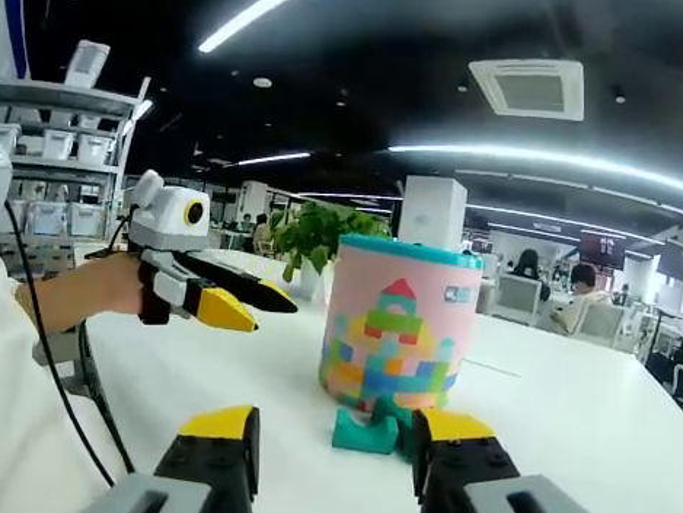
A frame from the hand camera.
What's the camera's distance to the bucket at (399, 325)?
From the viewpoint of this photo, the bucket at (399, 325) is 32cm away.
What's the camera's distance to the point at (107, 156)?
From the viewpoint of this photo, the point at (107, 156) is 182cm away.
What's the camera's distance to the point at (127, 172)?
From the viewpoint of this photo, the point at (127, 172) is 430cm away.
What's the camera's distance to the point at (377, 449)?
From the viewpoint of this photo, the point at (377, 449) is 25cm away.
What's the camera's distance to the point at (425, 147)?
From the viewpoint of this photo, the point at (425, 147) is 415cm away.
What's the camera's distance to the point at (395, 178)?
From the viewpoint of this photo, the point at (395, 178) is 578cm away.
